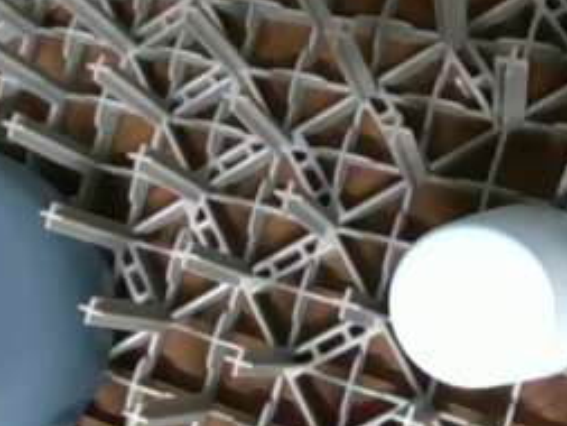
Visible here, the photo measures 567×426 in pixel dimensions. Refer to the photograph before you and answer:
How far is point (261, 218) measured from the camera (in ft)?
1.301

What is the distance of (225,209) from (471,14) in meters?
0.168

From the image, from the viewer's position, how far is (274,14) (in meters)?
0.421

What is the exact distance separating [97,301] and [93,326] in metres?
0.031

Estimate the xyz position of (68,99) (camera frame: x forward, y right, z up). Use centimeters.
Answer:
(45.2, -13.5, 7.0)

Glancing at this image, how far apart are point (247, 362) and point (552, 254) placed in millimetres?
150

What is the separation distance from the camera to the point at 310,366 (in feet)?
1.221

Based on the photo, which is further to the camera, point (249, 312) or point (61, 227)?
point (249, 312)

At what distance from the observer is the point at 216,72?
0.421 meters

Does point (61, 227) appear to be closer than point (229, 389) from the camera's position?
Yes

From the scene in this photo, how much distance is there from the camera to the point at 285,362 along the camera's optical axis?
376 millimetres

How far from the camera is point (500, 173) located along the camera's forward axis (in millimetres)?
374

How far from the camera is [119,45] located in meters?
0.430

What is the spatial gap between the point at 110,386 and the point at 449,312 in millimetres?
232

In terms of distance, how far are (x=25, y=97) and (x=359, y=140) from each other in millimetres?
217

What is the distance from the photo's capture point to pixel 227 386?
395 millimetres

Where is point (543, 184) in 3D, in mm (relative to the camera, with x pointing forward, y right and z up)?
(368, 129, 13)

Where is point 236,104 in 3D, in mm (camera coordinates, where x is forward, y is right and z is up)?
(332, -22, 49)

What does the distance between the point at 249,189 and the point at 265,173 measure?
1.3 cm

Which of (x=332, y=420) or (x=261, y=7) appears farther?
(x=261, y=7)

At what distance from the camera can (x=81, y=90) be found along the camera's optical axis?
0.455 metres
